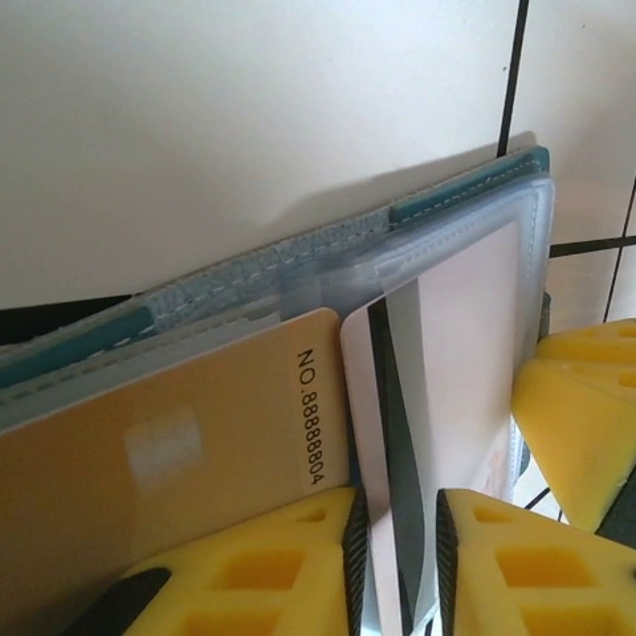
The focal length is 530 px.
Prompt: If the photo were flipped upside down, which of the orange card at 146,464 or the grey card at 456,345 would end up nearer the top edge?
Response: the orange card

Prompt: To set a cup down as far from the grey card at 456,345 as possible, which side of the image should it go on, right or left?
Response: left

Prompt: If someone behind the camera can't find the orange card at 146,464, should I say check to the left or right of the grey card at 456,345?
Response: left

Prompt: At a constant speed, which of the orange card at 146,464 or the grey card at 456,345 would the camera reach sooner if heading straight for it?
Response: the orange card

